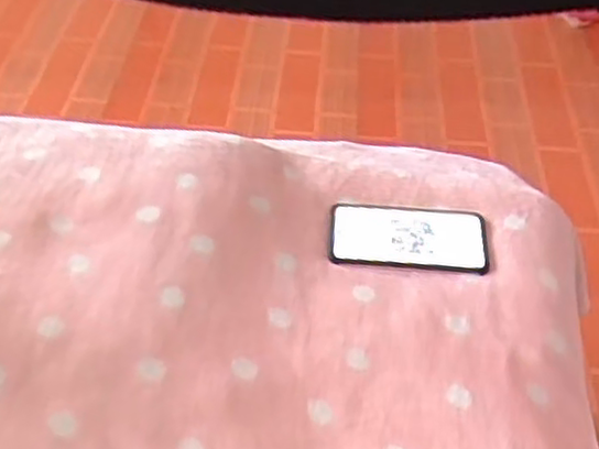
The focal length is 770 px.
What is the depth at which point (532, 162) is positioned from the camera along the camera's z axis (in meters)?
1.69

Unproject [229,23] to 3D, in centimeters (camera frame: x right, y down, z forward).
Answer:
(-17.5, -50.3, 191.6)

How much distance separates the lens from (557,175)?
164.6 centimetres

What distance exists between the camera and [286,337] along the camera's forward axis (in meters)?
0.71

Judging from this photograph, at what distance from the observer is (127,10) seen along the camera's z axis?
195.5 cm

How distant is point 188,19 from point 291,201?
1.24 meters

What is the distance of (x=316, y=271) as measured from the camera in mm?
779

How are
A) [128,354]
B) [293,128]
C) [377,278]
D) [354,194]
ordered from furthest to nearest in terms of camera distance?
1. [293,128]
2. [354,194]
3. [377,278]
4. [128,354]

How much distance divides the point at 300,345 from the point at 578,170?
113.8cm

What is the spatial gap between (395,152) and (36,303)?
460 millimetres

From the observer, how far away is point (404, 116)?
1.77 metres

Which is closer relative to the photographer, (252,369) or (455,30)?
(252,369)

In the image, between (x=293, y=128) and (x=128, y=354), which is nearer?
(x=128, y=354)

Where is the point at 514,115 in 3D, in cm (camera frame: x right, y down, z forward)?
(48.9, -24.9, 175.5)

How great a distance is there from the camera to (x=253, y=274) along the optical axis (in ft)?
2.47

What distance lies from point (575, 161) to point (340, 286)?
108.5 cm

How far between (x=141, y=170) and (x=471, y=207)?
362mm

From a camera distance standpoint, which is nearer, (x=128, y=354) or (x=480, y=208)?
(x=128, y=354)

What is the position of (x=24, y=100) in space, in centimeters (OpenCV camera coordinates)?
(-67.2, -30.3, 185.8)

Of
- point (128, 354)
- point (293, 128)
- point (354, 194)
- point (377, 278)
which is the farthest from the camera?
point (293, 128)

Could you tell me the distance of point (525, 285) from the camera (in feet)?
2.52

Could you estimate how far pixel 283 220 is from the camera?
810 millimetres

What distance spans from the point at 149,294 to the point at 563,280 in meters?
0.42
